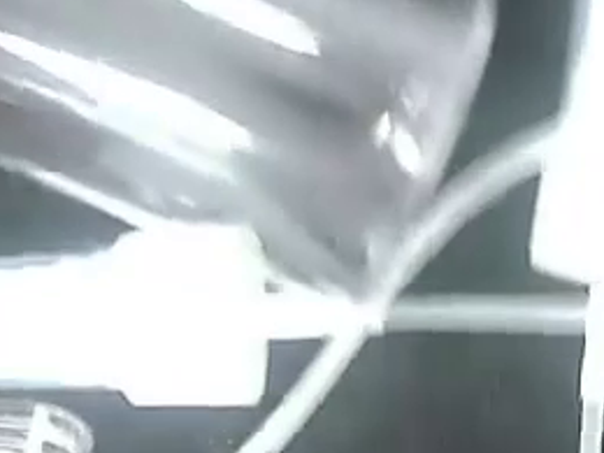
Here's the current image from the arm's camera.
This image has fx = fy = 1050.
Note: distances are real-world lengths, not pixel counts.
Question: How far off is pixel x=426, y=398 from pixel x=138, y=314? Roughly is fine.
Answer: 4 cm.

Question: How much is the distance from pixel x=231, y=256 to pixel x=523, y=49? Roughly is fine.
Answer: 5 cm.

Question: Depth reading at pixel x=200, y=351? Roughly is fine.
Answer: 14 cm.

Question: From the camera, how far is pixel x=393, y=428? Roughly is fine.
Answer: 15 cm.

